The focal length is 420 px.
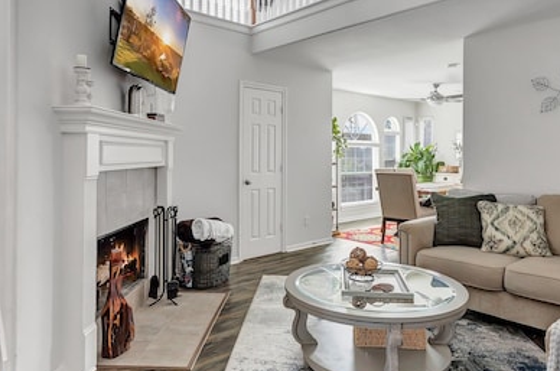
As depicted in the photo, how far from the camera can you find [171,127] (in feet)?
11.1

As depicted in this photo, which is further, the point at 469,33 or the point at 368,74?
the point at 368,74

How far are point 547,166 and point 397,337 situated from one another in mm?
2519

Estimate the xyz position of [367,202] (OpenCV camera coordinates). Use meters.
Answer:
(1.66, 0.30, 8.06)

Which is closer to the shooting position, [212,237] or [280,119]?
[212,237]

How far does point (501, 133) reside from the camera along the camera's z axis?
12.9 feet

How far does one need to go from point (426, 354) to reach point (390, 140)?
22.2 ft

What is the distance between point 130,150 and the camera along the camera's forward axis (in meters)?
2.80

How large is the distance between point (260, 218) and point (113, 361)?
2.66 m

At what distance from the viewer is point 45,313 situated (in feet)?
7.23

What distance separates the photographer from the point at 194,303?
344cm

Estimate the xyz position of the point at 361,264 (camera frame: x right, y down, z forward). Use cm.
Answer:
(48, 45, 252)

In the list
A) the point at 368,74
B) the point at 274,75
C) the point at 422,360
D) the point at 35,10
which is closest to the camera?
the point at 35,10

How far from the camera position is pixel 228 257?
4084 mm

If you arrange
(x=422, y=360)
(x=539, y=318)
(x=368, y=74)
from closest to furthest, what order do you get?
(x=422, y=360) → (x=539, y=318) → (x=368, y=74)

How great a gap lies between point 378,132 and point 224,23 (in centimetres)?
473

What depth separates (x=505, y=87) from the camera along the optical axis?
3870 mm

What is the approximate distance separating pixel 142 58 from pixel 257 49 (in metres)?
2.15

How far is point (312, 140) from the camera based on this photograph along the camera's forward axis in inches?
217

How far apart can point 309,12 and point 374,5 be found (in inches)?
30.9

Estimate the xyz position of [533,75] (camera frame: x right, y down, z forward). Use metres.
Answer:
(2.27, -0.99, 3.69)

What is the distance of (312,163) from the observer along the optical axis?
555 cm

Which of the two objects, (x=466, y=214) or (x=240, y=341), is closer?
(x=240, y=341)
